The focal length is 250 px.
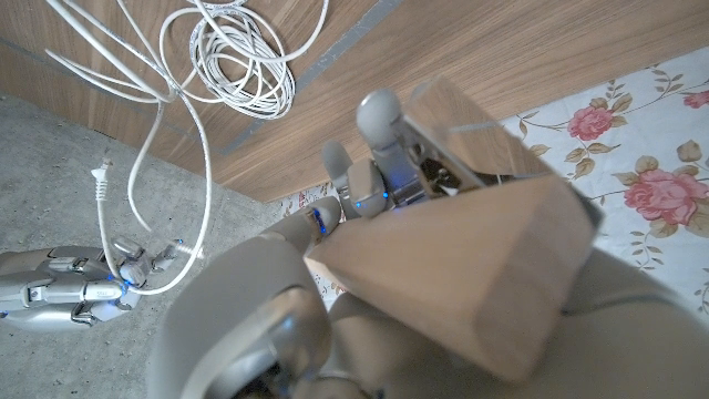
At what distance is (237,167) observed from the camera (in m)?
0.731

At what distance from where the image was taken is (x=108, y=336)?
619 mm

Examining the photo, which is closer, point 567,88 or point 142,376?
point 567,88

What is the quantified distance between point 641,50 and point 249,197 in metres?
0.987

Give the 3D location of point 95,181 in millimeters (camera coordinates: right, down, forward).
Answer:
(-662, -59, 645)

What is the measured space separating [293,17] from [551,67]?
0.354 meters

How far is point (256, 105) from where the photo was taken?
47.7 cm

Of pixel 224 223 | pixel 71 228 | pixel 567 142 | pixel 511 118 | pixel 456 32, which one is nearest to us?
pixel 456 32

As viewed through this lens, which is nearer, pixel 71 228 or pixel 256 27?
pixel 256 27

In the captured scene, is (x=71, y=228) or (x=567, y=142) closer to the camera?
(x=567, y=142)

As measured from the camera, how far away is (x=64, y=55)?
17.28 inches

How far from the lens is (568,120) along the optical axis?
1.198 ft

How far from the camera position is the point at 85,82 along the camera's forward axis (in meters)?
0.493

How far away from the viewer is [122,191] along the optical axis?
0.681 meters

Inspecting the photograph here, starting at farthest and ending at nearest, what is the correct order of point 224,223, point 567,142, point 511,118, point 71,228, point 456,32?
point 224,223, point 71,228, point 511,118, point 567,142, point 456,32

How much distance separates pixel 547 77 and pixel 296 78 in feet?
1.237

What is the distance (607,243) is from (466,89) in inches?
10.26

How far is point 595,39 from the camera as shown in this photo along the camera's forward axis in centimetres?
30.0

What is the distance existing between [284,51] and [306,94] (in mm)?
79

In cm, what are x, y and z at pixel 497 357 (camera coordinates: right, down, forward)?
(2.6, 2.5, 4.3)

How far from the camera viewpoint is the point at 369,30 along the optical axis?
327 millimetres

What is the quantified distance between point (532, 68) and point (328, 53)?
0.287 m

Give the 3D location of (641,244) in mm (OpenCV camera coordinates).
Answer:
(328, 40, 277)
